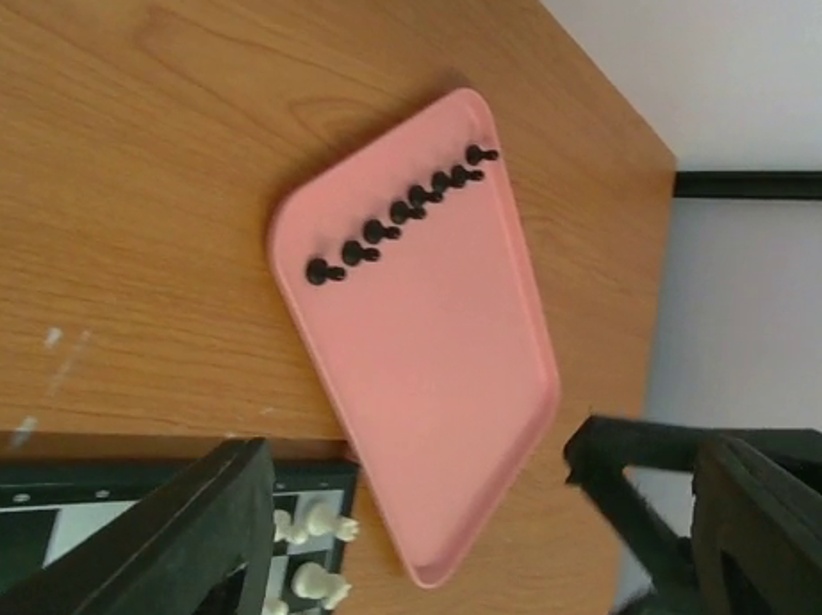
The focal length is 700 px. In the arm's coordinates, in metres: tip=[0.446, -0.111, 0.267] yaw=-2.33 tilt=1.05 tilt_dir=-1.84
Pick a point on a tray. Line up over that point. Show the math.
Tray: at (452, 387)
Going straight down, the gripper lands: left of the picture
Gap right in the picture ~ 0.335 m
Gap up in the picture ~ -0.087 m
Picture right, in the arm's axes = (cos(yaw), sin(yaw)) = (cos(-2.33), sin(-2.33)) = (-0.688, -0.725)
Picture up, in the arm's axes = (-sin(yaw), cos(yaw)) = (0.725, -0.688)
Move = gap right * picture right + gap up * picture up = 0.335 * (-0.688, -0.725) + (-0.087) * (0.725, -0.688) = (-0.294, -0.183) m
Goal = tip + move = (0.446, -0.111) + (-0.294, -0.183) = (0.152, -0.294) m
Length of the move = sqrt((-0.294)**2 + (-0.183)**2) = 0.346 m
Lined up before the move (within 0.02 m)? 0.346 >= 0.02, so no
